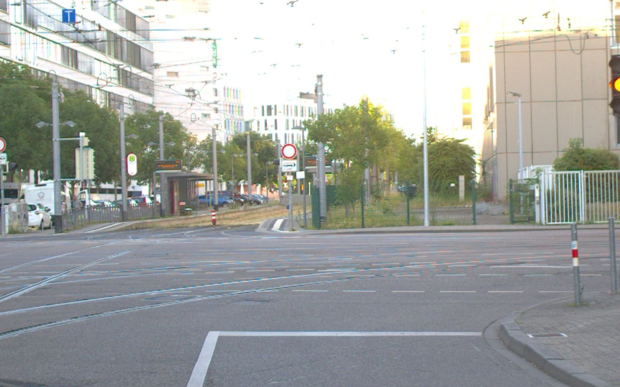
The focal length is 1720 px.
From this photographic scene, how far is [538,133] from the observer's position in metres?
79.7

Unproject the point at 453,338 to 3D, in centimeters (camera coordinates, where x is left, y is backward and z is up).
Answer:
(-151, -1811, -152)

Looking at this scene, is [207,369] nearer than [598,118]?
Yes

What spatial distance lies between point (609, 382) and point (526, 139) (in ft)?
219

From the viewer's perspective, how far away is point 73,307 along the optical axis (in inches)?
909

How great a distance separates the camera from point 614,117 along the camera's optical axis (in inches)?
3130

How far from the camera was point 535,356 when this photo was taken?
1599 centimetres

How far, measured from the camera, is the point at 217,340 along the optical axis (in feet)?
58.5

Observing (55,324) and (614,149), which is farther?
(614,149)

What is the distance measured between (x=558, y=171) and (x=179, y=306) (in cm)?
4365

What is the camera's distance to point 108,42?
44.6 meters

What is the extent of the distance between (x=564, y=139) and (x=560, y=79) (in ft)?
9.13

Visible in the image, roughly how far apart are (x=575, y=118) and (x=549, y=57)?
120 inches

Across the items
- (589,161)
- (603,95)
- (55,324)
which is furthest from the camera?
(603,95)

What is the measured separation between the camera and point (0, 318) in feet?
70.3

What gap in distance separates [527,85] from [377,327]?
61.4m

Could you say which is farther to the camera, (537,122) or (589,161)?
(537,122)

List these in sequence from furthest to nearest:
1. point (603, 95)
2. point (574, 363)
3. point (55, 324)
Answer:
1. point (603, 95)
2. point (55, 324)
3. point (574, 363)

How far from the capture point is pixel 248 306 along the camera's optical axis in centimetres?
2271

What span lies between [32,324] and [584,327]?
6.49 meters

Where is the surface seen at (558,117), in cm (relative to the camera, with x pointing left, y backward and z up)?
(-1149, -7961, 348)

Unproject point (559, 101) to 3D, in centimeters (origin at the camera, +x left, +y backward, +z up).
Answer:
(-1155, -7971, 424)

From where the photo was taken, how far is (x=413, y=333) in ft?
61.2
